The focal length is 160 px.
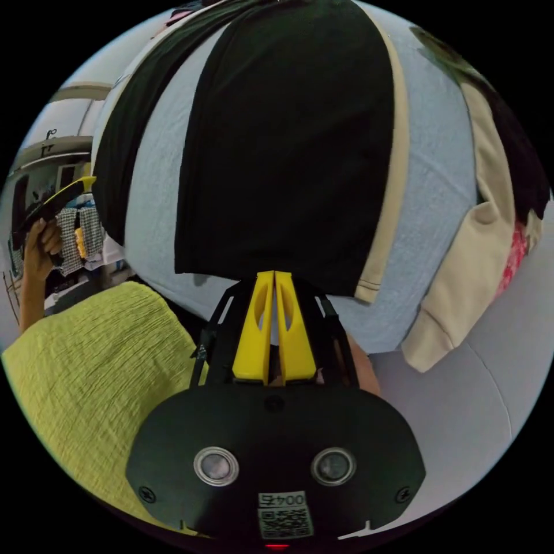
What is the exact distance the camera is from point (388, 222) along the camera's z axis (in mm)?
175

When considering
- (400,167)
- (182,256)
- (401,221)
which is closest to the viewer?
(400,167)

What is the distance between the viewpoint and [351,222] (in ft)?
0.623

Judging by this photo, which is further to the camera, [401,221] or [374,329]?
[374,329]

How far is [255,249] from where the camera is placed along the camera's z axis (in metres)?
0.230

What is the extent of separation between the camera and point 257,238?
223 millimetres

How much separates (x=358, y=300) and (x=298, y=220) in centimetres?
15.6

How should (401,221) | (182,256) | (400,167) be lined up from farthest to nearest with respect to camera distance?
1. (182,256)
2. (401,221)
3. (400,167)

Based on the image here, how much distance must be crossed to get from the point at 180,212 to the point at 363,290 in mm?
306

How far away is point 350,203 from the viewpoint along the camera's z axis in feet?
0.592

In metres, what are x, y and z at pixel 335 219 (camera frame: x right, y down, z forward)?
(0.074, -0.081, 0.192)

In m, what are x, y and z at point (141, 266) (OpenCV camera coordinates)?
(-0.324, -0.036, 0.299)

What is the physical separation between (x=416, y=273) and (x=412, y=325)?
10.5cm

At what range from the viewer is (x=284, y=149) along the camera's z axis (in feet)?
0.547

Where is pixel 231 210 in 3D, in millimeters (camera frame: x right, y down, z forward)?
(-67, -101, 213)

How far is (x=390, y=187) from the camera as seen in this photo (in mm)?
157

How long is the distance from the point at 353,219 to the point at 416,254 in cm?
12.3

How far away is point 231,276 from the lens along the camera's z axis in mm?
255

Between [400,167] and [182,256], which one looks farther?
[182,256]

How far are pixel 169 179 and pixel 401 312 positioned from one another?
0.464 meters

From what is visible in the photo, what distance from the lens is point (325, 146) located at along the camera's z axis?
0.156 m

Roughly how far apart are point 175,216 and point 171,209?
0.65 inches

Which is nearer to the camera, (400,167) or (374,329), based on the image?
(400,167)
